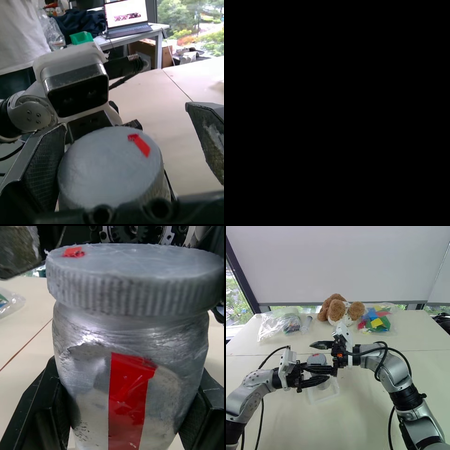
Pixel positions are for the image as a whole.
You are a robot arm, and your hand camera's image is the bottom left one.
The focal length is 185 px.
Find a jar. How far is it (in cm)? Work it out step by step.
Location: (130, 380)
Endpoints: (54, 346), (207, 346)
Size in pixels = 207 - 54 = 153 px
Physical size ≈ 4.9 cm
Depth = focal length * physical size / size in pixels = 185 * 4.9 / 153 = 5.9 cm
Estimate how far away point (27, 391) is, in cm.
6.3
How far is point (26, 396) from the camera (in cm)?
6.1
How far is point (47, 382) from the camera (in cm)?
6.5
